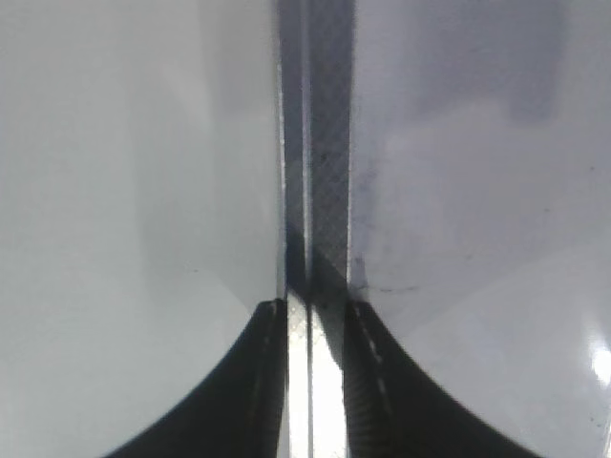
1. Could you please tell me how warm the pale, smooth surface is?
I'm sorry, but I can't tell its temperature from a photo.
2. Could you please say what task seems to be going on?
Possibly lining up the gripper with a long strip, though it's unclear.
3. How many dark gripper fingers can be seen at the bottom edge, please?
Two dark fingers.
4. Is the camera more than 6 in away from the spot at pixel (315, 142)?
no
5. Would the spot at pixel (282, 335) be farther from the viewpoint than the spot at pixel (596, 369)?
no
